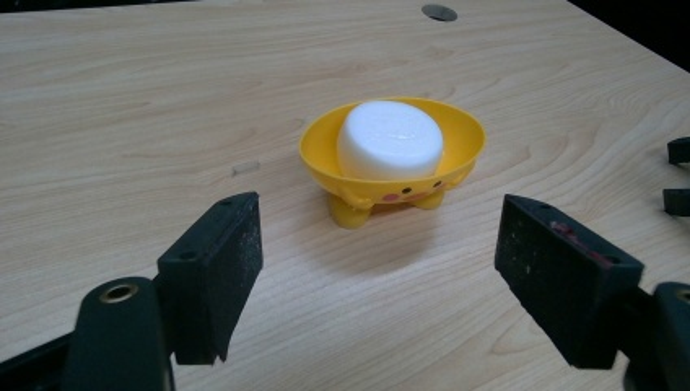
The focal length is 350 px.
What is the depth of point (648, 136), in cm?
35.7
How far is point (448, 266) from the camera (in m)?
0.236
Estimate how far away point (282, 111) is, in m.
0.312
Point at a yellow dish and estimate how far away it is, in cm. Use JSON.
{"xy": [355, 194], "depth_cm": 20.8}
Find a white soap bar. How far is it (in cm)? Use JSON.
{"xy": [391, 137], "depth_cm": 21.2}
